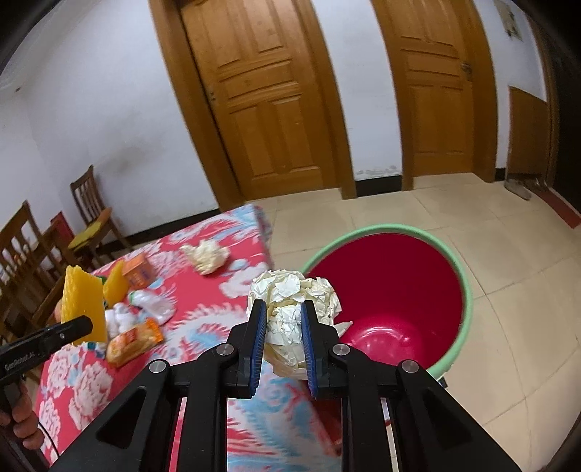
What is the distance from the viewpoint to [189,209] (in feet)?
5.346

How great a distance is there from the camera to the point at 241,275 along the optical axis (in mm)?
295

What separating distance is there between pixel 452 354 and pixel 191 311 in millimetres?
307

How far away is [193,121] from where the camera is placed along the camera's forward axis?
3.946 ft

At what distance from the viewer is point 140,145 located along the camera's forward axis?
1.272m

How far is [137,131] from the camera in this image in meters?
1.200

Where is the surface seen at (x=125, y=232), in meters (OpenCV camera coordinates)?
(-1.548, -0.159, 1.768)

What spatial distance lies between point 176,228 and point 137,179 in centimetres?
53.7

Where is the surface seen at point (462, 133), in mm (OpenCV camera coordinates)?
(1445, -943, 1217)

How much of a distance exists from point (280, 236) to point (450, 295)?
1154 millimetres

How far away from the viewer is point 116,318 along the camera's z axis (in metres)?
0.237

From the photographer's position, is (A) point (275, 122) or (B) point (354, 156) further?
(A) point (275, 122)

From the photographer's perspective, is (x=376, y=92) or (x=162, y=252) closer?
(x=162, y=252)

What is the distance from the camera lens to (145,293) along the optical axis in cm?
26.6

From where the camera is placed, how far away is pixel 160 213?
1650 mm

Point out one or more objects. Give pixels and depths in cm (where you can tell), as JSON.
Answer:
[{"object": "crumpled paper ball", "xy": [294, 294], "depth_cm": 12.7}, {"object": "foam net", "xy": [82, 305]}, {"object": "orange snack wrapper", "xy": [133, 341], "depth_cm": 21.4}]

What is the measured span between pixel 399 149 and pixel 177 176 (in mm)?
1557

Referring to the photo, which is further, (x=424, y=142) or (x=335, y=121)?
(x=424, y=142)
